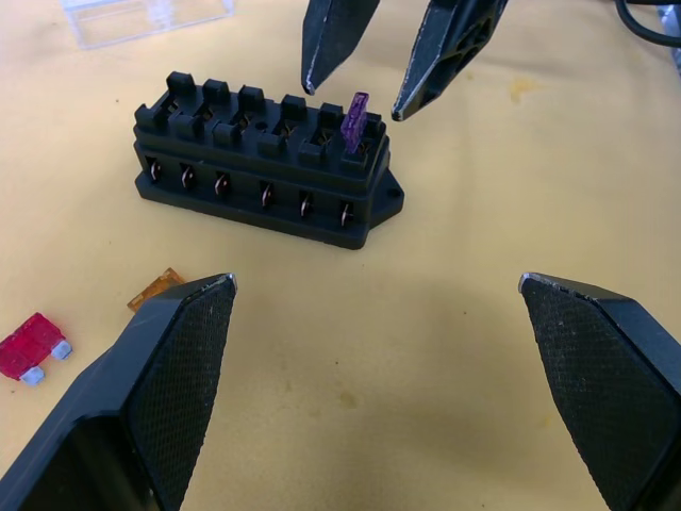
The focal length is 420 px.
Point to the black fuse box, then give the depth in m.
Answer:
(262, 160), 0.155 m

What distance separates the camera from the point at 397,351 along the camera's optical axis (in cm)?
13.9

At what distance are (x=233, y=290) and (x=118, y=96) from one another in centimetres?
16.2

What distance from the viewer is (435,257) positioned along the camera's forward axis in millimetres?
163

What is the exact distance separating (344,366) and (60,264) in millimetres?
111

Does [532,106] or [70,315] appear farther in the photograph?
[532,106]

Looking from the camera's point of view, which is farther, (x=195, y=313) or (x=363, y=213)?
(x=363, y=213)

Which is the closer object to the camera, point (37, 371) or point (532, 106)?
point (37, 371)

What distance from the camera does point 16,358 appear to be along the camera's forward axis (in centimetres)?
12.7

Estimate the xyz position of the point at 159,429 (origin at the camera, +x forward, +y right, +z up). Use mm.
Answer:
(64, -28, -27)

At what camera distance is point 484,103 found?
0.22m

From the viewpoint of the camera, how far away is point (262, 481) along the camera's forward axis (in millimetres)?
117

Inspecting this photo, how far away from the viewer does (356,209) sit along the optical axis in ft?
0.51

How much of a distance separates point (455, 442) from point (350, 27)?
0.14m

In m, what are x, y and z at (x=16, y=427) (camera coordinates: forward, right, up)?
(0.122, -0.096, -0.051)

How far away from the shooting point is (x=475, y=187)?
0.18 m

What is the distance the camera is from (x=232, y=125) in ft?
0.53

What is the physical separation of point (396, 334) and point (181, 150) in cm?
10.7
